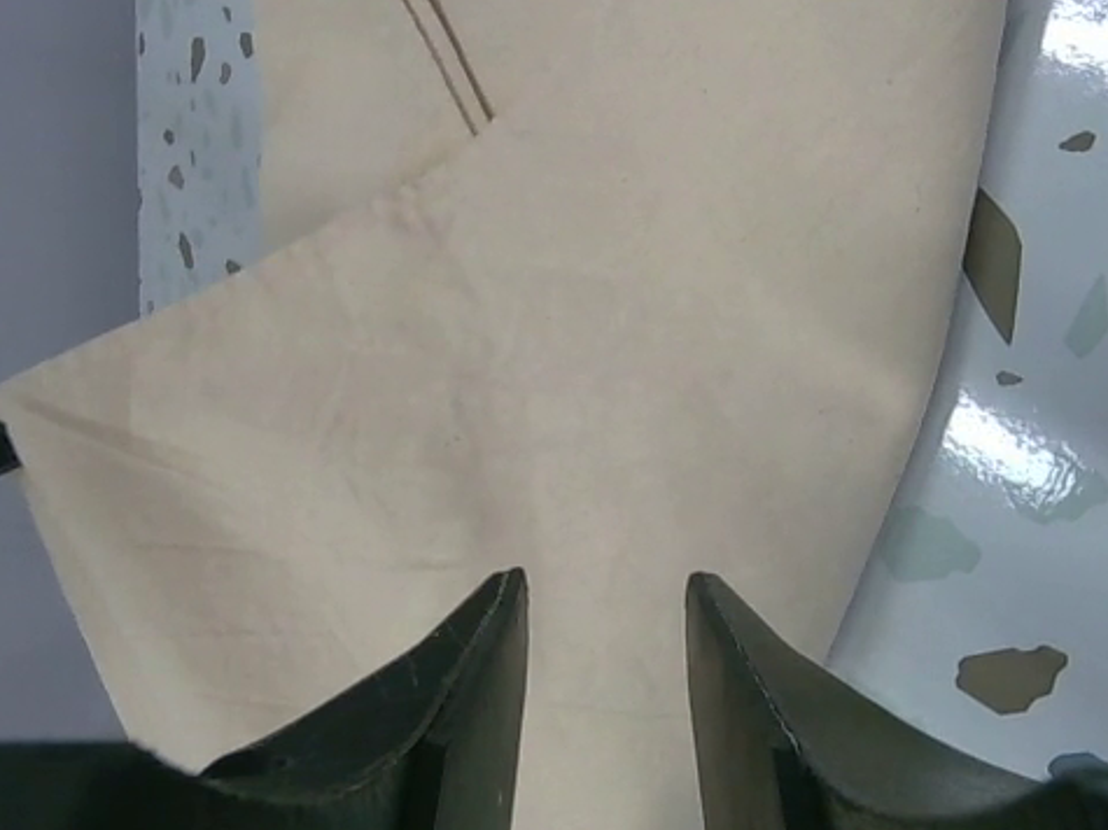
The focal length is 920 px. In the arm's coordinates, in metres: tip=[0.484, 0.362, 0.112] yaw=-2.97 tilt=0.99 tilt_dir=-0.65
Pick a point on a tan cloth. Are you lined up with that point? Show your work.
Tan cloth: pixel (623, 353)
Going straight down, the gripper lands at: (885, 502)
Offset right in the image ≈ -0.075 m
Offset up in the image ≈ 0.030 m
Image right, in the arm's axes = (cos(yaw), sin(yaw)) = (cos(-2.97), sin(-2.97)) = (-0.985, -0.171)
Image up, in the arm's axes = (-sin(yaw), cos(yaw)) = (0.171, -0.985)
Move = offset right · image right + offset up · image up = -0.075 · (-0.985, -0.171) + 0.030 · (0.171, -0.985) = (0.079, -0.017) m
Target = tip + move = (0.484, 0.362) + (0.079, -0.017) = (0.563, 0.345) m
Distance to move = √(0.079² + (-0.017)²) = 0.081 m
Lined up (within 0.02 m)? 0.081 ≥ 0.02, so no
